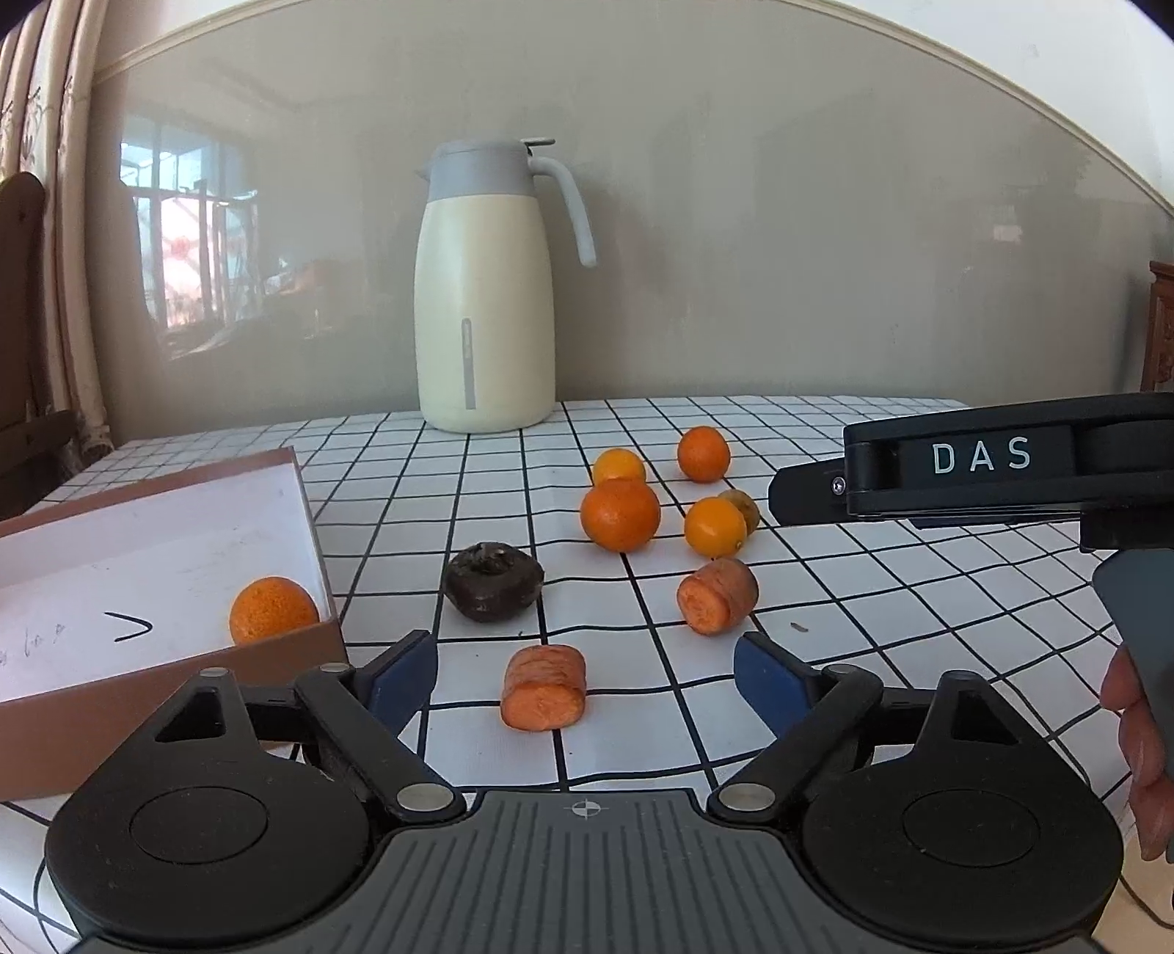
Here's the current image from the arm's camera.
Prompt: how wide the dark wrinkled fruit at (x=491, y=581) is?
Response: 4.0cm

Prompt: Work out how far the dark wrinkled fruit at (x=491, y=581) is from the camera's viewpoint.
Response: 22.5cm

